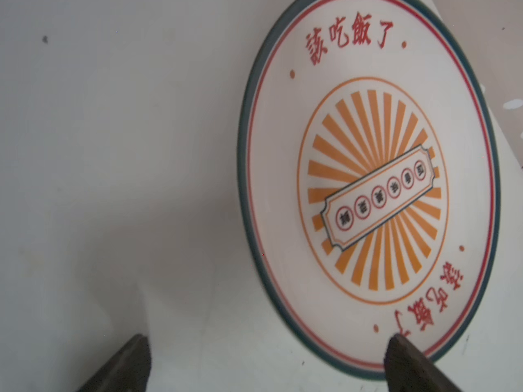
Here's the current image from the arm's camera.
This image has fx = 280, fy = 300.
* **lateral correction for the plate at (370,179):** right
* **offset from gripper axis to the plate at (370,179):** right by 6 centimetres, up by 3 centimetres
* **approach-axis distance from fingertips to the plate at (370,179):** 7 centimetres
